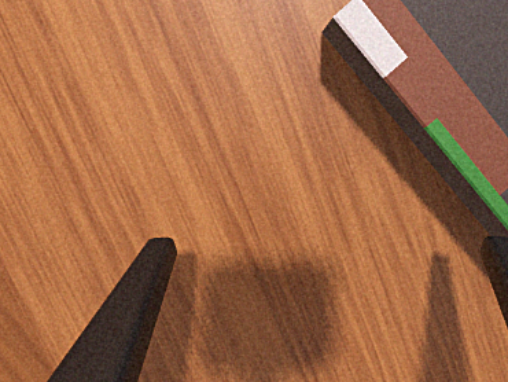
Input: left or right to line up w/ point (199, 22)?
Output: left
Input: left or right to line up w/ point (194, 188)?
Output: left
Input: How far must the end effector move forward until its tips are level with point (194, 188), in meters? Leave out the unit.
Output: 0.035
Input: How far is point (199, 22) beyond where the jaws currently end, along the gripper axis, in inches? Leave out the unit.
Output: 2.5
